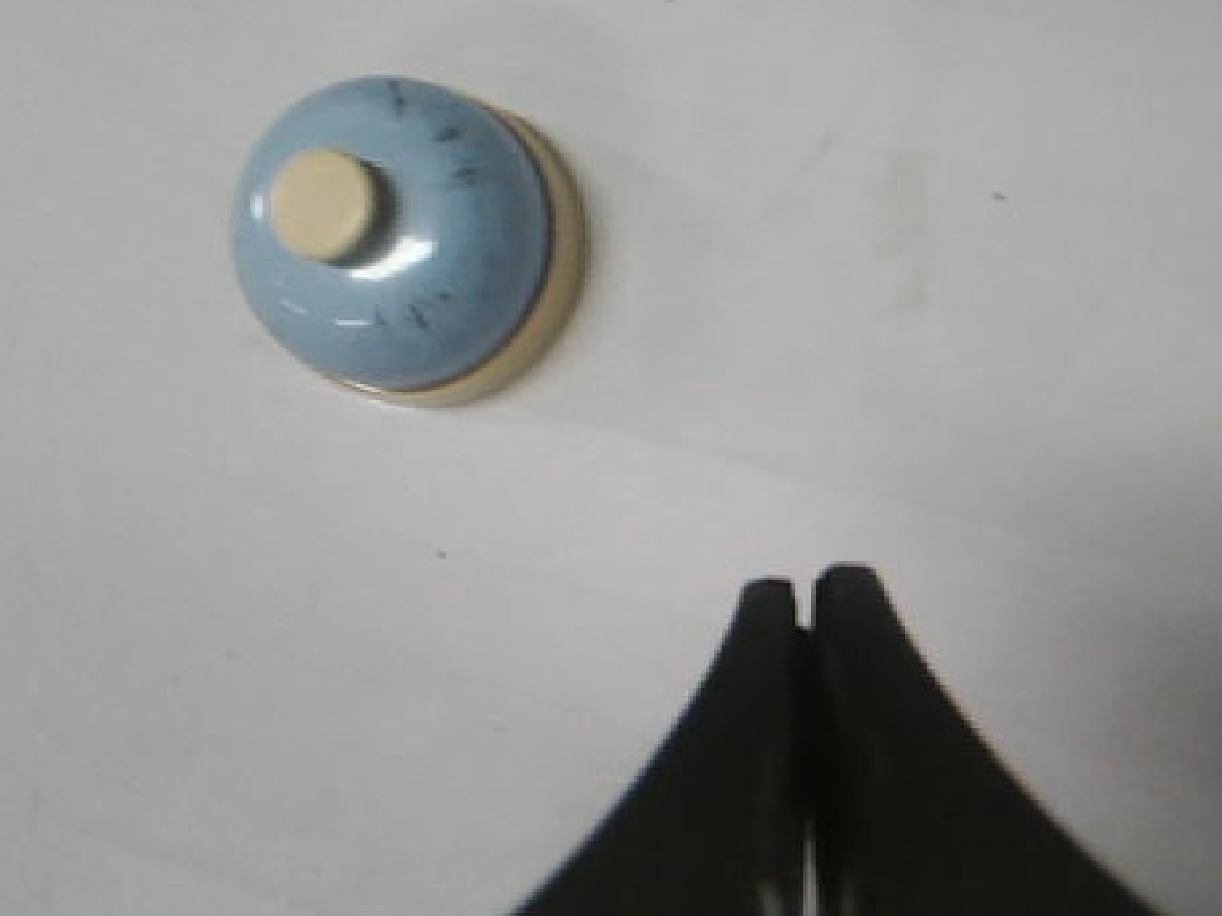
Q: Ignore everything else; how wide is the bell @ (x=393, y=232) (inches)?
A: The physical width of the bell @ (x=393, y=232) comes out to 2.6 in.
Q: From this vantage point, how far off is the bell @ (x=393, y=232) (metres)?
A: The range from the camera to the bell @ (x=393, y=232) is 0.236 m.
